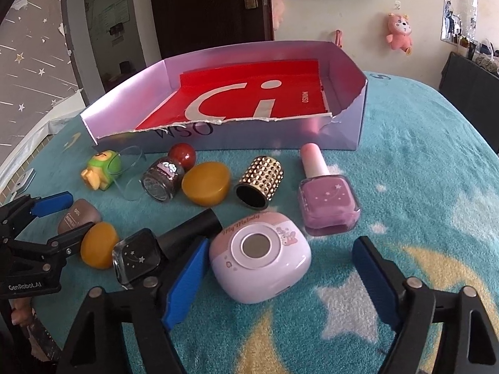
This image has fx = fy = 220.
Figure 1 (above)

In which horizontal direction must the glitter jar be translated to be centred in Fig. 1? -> Right.
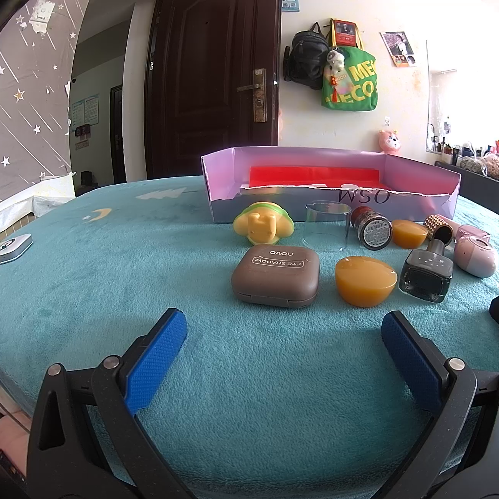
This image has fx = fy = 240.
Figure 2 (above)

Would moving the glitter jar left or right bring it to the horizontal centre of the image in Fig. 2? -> Left.
